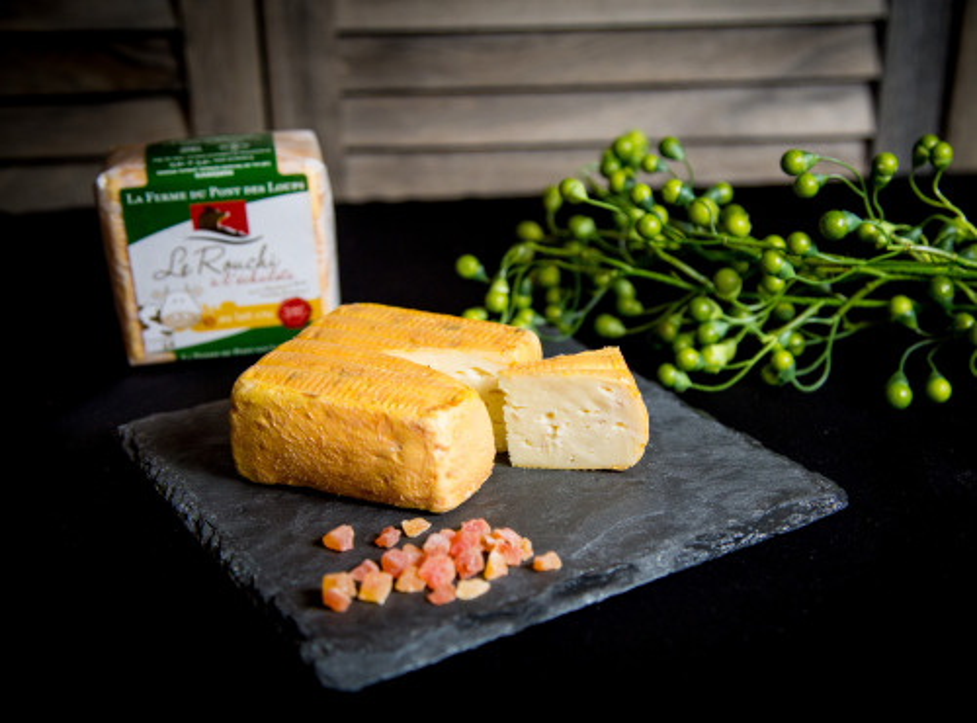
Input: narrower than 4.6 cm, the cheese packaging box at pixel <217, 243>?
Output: no
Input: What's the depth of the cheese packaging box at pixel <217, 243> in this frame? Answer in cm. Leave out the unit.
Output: 72.5
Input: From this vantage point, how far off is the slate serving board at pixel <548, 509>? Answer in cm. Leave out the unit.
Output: 60.1
